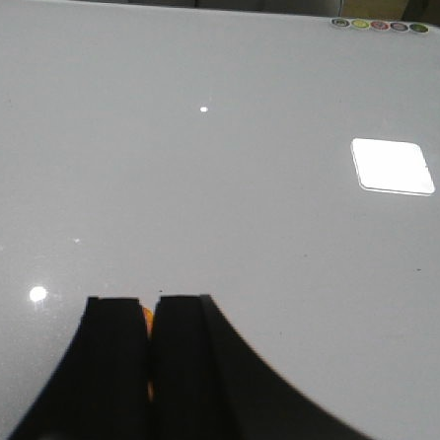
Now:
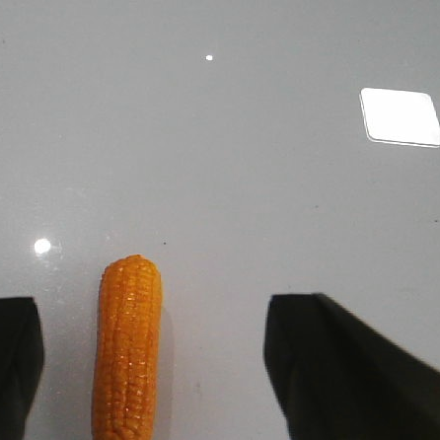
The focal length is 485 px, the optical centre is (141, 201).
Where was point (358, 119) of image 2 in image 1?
[350, 168]
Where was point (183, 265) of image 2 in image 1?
hidden
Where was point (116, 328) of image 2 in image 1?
hidden
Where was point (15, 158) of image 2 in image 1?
[19, 208]
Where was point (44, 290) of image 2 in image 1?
[44, 337]
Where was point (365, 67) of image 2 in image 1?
[355, 119]
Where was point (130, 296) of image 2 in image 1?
hidden
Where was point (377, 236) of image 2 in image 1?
[372, 283]
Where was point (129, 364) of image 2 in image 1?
hidden
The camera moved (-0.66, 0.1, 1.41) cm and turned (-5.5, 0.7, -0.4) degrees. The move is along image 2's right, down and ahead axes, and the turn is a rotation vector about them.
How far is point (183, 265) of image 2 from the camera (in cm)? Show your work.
Match in image 1: hidden, so can't triangulate
Estimated depth ~ 38.2 cm
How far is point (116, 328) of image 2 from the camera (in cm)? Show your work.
Match in image 1: hidden, so can't triangulate
Estimated depth ~ 30.8 cm
